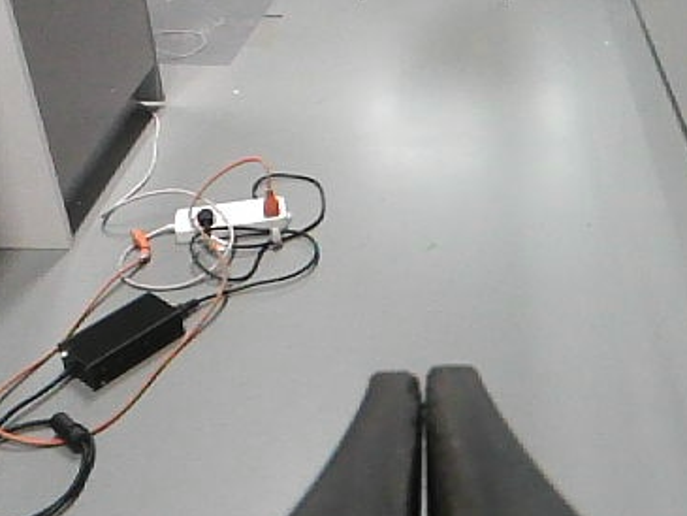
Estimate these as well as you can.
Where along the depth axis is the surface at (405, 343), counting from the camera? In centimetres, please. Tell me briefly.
From the viewpoint of this photo, the surface at (405, 343) is 153.6 centimetres away.
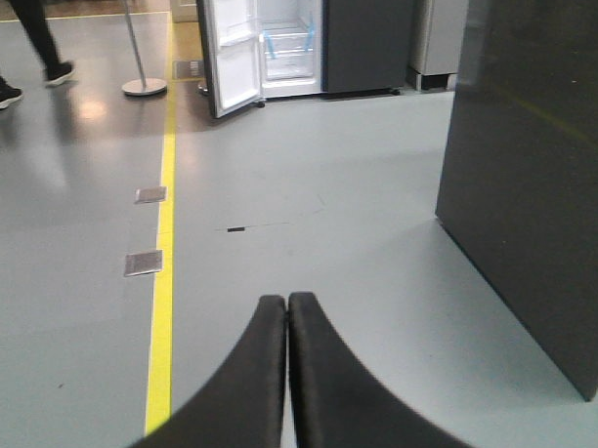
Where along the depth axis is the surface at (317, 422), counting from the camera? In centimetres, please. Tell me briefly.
From the viewpoint of this photo, the surface at (317, 422) is 6.8 centimetres away.
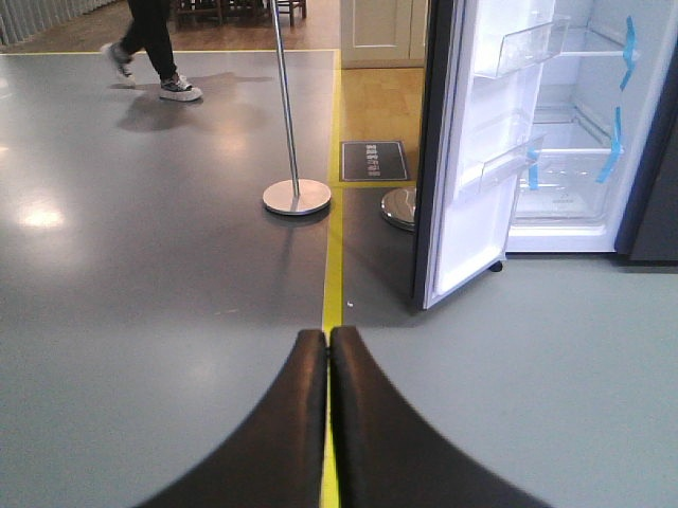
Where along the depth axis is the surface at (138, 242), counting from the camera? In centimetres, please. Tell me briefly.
From the viewpoint of this photo, the surface at (138, 242) is 188.1 centimetres away.
